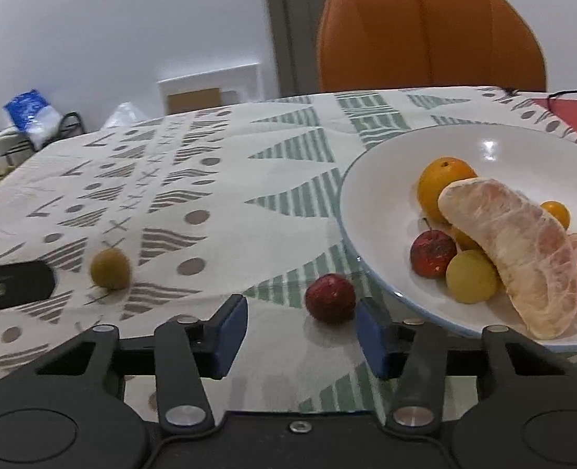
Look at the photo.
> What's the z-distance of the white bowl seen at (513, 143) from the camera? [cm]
25.2
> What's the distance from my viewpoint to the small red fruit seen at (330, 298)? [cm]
18.3
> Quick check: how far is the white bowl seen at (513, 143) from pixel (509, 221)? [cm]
12.9
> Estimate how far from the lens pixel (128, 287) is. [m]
0.233
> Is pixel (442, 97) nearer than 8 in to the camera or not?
No.
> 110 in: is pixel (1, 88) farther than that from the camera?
No.
